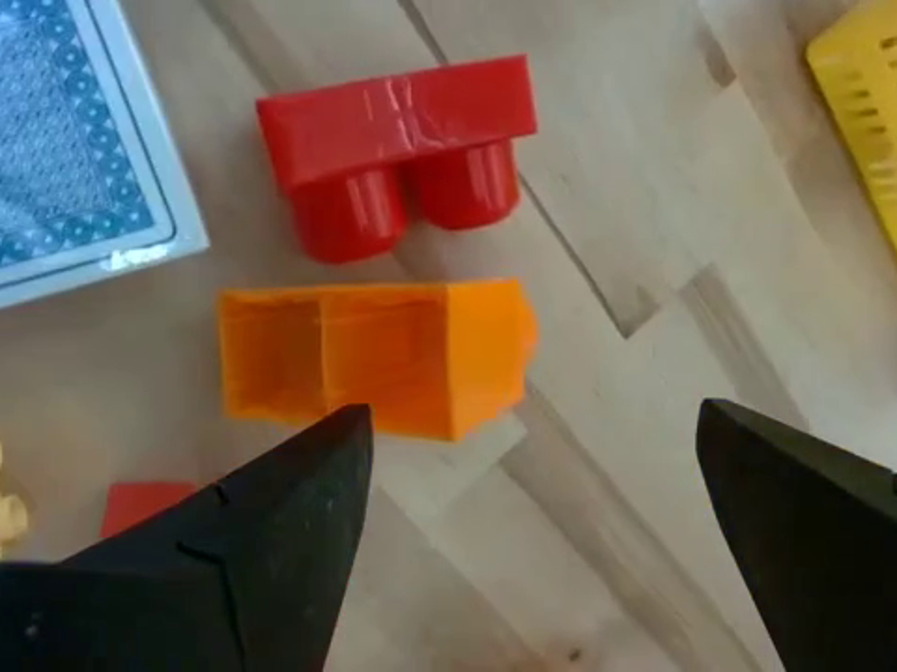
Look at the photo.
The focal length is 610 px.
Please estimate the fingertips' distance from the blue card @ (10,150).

12.2 cm

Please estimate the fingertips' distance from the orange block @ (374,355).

4.3 cm

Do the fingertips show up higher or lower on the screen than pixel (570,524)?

higher

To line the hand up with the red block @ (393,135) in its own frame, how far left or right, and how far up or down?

3.3 cm left and 4.9 cm up

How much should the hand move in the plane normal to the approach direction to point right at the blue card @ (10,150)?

10.8 cm left and 4.7 cm up

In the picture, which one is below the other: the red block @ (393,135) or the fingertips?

the fingertips

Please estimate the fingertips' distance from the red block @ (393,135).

7.5 cm

